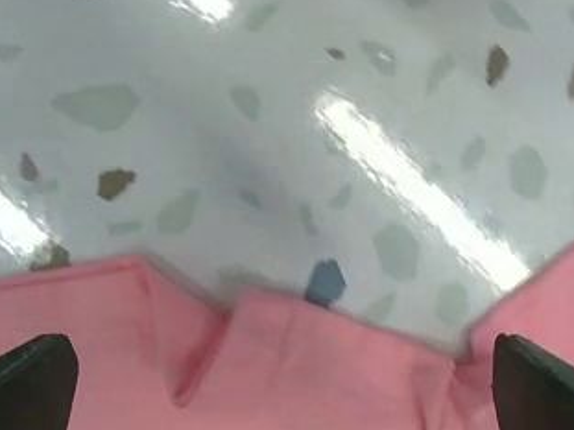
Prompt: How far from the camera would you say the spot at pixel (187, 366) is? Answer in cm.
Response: 23.5 centimetres

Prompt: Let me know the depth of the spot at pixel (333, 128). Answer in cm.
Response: 22.7 centimetres

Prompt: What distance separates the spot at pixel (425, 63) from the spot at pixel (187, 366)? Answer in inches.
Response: 4.9 inches

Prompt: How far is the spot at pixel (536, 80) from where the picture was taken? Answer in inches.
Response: 9.1 inches

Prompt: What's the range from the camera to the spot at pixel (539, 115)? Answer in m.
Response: 0.233 metres

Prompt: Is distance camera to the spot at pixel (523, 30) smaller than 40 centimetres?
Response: yes

